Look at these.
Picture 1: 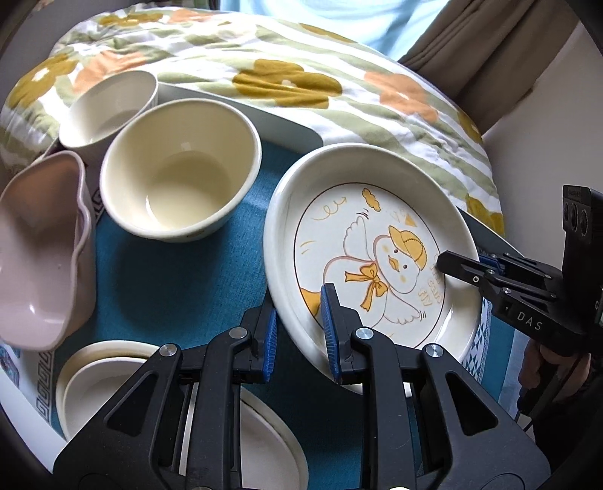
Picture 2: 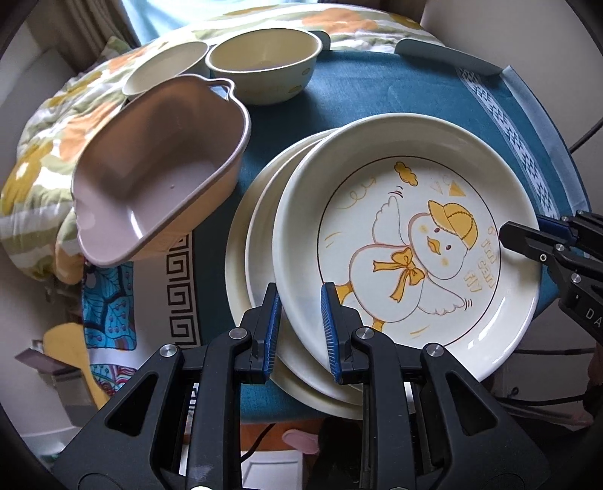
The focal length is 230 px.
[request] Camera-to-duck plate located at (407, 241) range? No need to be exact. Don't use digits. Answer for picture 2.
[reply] Fourteen centimetres
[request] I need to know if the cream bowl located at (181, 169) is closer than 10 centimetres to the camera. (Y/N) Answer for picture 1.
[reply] N
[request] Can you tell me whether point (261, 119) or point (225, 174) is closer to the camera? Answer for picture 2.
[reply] Point (225, 174)
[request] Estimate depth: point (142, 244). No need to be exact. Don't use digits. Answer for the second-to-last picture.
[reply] Fourteen centimetres
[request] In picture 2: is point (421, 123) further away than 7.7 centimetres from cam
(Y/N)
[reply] Y
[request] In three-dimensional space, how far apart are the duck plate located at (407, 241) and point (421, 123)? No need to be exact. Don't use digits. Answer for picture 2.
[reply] Eight centimetres
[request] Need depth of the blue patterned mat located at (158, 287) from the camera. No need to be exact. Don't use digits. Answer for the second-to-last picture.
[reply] Fourteen centimetres
